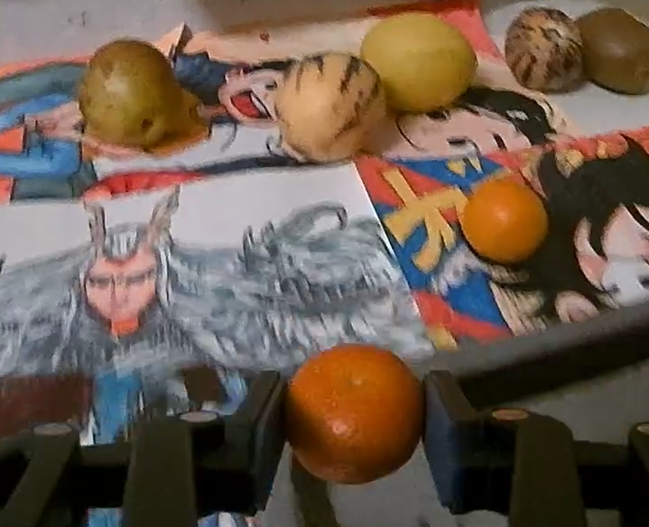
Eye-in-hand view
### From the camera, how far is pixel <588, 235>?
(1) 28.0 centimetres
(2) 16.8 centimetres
1

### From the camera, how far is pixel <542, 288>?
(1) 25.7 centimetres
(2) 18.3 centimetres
1

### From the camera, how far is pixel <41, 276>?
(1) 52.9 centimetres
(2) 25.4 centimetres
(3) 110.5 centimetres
2

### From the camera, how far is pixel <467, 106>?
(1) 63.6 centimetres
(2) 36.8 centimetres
2

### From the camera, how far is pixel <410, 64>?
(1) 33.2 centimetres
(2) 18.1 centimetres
1

